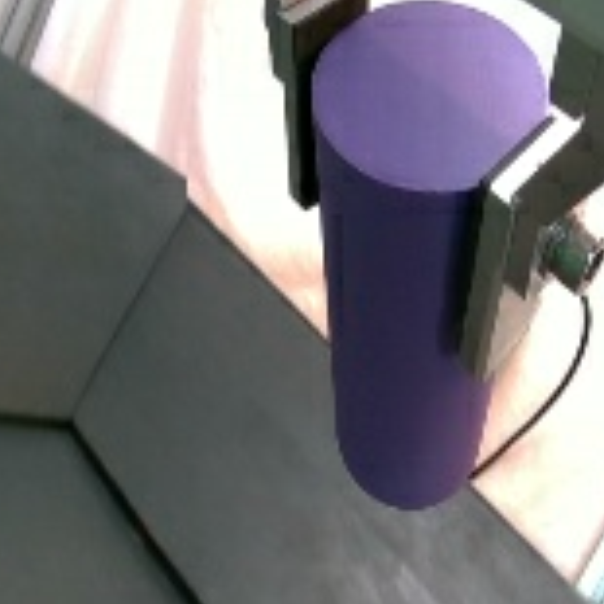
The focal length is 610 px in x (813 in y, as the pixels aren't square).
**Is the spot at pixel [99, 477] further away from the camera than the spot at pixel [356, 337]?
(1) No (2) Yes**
(2)

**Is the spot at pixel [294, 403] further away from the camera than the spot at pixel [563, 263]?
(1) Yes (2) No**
(1)

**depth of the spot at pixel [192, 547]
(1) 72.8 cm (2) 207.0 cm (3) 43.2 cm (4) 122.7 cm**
(3)

